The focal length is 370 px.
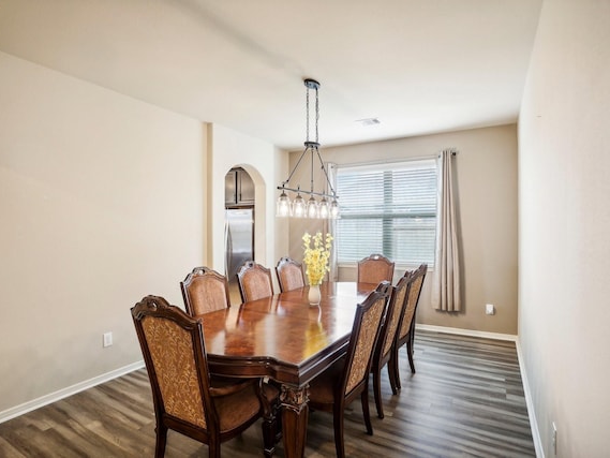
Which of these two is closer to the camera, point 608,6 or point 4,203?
point 608,6

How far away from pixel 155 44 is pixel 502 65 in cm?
257

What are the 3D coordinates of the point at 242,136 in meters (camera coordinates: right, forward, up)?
(-0.84, 4.92, 1.24)

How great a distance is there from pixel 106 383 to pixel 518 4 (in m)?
4.15

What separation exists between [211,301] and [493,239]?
3.51 m

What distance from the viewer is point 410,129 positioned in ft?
15.3

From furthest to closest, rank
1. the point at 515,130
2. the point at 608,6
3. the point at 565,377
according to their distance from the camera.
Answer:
the point at 515,130
the point at 565,377
the point at 608,6

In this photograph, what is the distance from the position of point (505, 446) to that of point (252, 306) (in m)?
1.95

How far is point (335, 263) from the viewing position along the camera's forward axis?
553 centimetres

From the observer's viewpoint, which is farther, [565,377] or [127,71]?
[127,71]

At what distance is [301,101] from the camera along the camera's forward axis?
3.62 meters

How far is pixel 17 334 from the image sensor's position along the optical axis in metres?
2.73

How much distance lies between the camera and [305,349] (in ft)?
6.41

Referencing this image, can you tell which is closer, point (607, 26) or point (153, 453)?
point (607, 26)

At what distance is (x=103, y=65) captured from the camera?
2.84 metres

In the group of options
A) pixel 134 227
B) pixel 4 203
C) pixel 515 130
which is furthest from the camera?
pixel 515 130

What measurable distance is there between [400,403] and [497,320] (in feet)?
7.73

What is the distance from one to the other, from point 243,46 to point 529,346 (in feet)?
10.3

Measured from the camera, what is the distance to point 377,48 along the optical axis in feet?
8.42

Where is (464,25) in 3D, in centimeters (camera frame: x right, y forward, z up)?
(99, 228, 126)

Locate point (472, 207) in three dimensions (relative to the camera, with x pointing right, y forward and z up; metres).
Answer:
(2.12, 4.68, 0.27)

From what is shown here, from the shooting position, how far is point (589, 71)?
1.20 m

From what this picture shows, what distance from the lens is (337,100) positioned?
3.61 metres
